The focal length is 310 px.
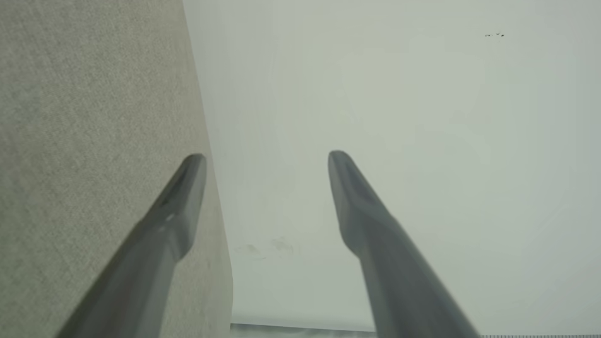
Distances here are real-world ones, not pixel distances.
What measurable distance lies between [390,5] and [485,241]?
0.752m

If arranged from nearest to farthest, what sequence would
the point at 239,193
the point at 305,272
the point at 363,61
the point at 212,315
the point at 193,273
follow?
1. the point at 193,273
2. the point at 212,315
3. the point at 363,61
4. the point at 239,193
5. the point at 305,272

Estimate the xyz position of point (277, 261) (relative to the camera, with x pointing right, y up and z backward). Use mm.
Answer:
(-74, -286, -987)

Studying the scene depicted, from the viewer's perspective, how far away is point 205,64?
581mm

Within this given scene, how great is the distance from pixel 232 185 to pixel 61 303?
62.3cm

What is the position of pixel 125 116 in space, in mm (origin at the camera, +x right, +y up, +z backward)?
(-125, 37, -210)

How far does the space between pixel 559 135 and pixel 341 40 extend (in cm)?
55.7

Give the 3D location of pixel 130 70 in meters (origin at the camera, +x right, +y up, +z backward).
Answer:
(-0.125, 0.072, -0.212)

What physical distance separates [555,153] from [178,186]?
91.7 centimetres

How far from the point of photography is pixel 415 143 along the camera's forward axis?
0.718m

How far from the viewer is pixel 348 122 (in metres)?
0.677

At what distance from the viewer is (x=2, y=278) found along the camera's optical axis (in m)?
0.128

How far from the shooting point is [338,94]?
0.632 metres

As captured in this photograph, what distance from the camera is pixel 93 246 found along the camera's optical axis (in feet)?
0.606

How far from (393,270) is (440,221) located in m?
0.898

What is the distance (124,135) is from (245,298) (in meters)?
1.038

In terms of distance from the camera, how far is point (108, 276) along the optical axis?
2.49 inches

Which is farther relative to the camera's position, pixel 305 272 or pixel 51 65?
pixel 305 272

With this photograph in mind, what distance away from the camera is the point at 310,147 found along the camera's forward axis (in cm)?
71.6

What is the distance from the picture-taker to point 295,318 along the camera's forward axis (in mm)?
1206

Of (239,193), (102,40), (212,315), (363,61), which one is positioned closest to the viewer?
(102,40)

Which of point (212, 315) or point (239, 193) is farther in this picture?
point (239, 193)

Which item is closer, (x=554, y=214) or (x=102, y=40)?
(x=102, y=40)
